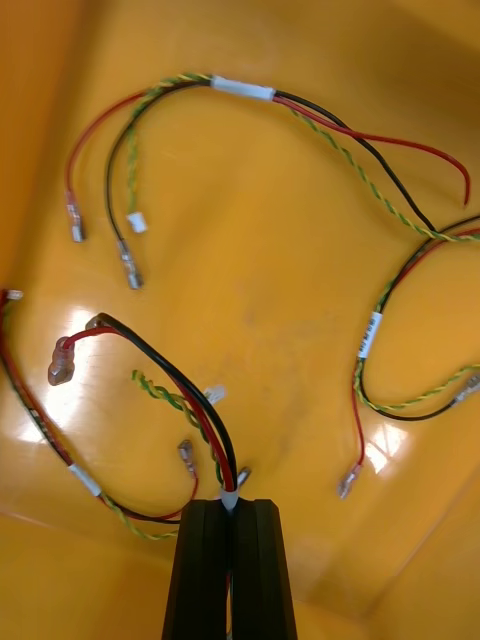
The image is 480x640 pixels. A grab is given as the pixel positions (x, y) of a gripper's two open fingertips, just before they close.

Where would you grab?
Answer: [[32, 383], [248, 344]]

